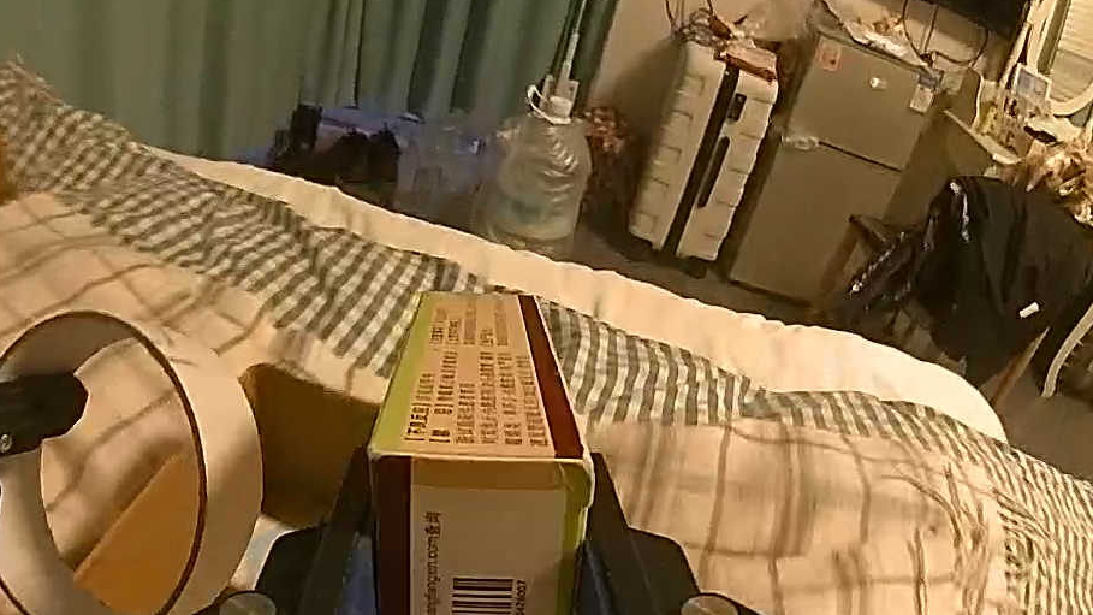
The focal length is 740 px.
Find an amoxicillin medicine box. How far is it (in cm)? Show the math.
Location: (479, 557)
Opposite edges: (376, 557), (579, 550)
Span in pixels = √((579 - 376)² + (557 - 550)²) = 203 px
True span ≈ 2.8 cm
Distance = focal length × true span / span in pixels = 740 × 2.8 / 203 = 10.2 cm
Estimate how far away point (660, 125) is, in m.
1.98
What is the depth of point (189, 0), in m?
1.49
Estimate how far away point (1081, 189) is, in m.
1.13
